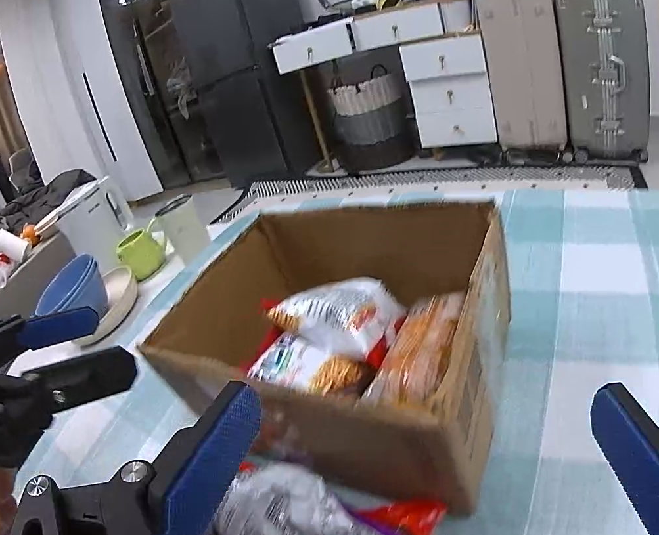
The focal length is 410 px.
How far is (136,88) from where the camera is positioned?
10.526 ft

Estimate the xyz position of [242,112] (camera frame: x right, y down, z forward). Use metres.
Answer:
(-0.671, -1.100, 2.735)

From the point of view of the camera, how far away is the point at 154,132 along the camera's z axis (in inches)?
134.56

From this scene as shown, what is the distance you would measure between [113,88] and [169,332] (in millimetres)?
3966

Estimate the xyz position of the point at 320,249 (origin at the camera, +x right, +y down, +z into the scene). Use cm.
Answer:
(-0.8, -1.6, 37.1)

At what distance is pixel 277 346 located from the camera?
0.307 meters

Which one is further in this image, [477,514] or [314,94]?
[314,94]

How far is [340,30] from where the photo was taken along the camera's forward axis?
1.987 meters

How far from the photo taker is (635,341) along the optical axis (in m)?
0.255

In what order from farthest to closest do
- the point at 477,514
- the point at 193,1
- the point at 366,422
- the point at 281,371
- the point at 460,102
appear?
the point at 193,1 > the point at 460,102 > the point at 281,371 > the point at 477,514 > the point at 366,422

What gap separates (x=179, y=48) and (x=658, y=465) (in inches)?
140.00

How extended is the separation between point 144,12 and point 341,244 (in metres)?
3.722

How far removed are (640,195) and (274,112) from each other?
8.376ft

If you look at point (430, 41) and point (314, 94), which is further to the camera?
point (314, 94)

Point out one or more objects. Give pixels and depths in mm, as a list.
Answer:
- box (473, 378): 182 mm
- silver bag (282, 523): 181 mm

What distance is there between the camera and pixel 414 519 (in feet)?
0.636

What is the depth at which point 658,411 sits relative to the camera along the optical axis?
19.8cm

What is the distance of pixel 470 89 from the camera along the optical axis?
1.866 meters
